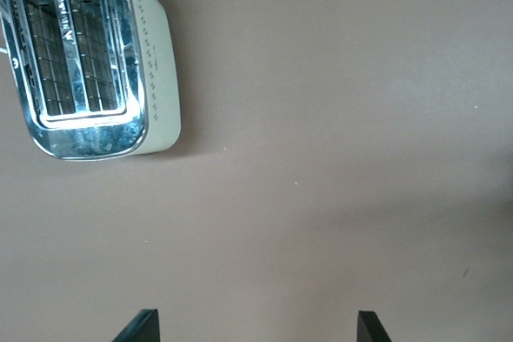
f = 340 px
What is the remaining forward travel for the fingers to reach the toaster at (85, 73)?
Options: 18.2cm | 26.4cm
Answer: 26.4cm
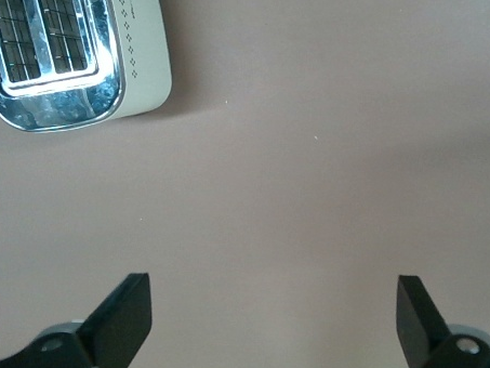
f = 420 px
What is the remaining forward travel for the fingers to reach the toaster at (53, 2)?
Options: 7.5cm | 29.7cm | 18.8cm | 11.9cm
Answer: 29.7cm
